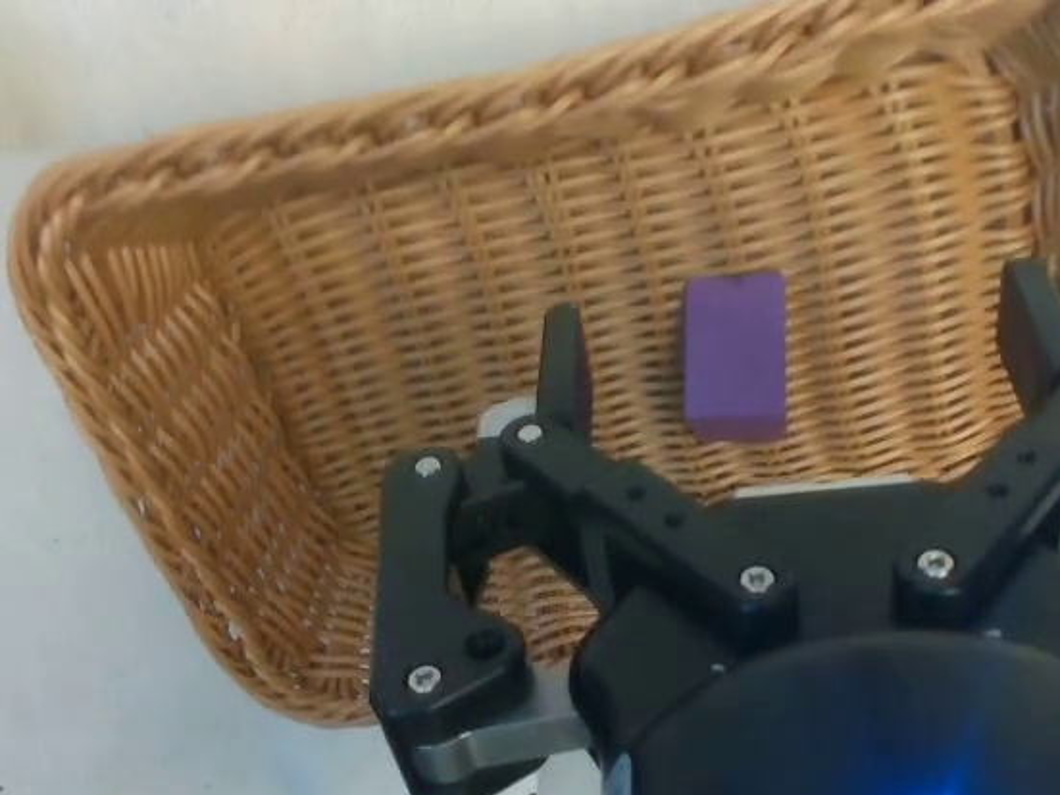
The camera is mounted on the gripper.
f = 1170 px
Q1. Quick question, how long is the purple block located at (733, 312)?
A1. 5.1 cm

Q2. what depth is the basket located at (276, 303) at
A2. 35.5 cm

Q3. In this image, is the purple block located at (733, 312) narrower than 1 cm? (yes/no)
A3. No

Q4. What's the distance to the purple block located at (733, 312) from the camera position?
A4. 34.5 cm

